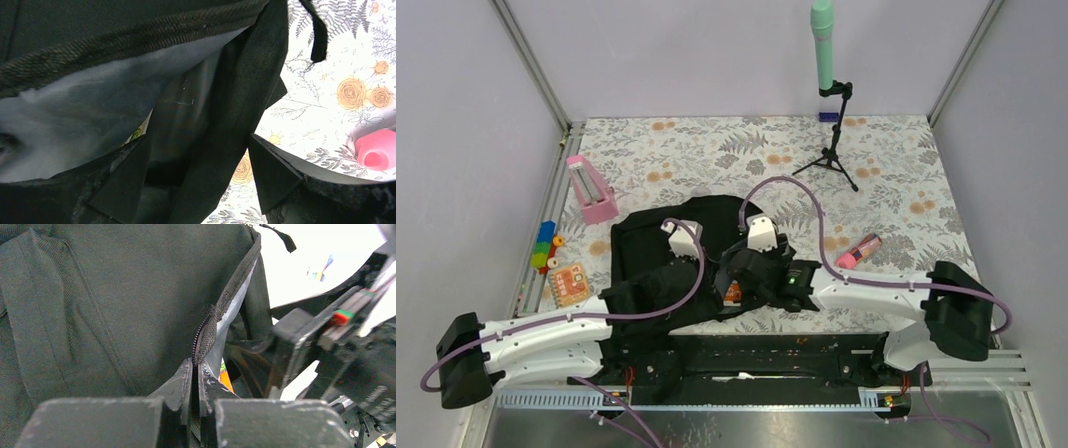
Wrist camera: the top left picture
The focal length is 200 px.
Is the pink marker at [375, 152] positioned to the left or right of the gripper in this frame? right
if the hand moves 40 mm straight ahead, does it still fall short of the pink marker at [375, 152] nope
